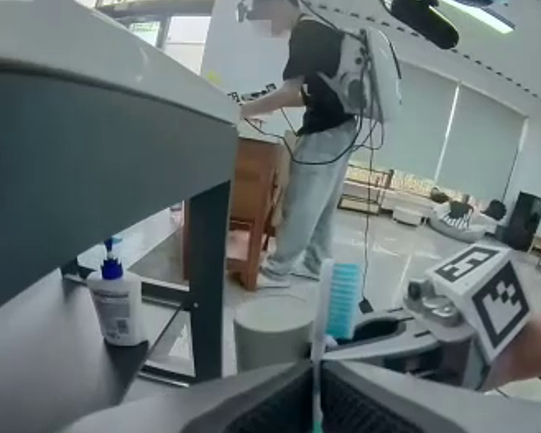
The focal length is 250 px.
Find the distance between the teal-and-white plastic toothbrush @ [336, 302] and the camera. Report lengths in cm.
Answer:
10.1 cm
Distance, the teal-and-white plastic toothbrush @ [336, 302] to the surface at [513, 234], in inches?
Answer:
209.5 in
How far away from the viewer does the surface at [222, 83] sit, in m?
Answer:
3.440 m
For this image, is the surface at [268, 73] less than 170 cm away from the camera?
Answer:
nope
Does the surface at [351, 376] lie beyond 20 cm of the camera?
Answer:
nope
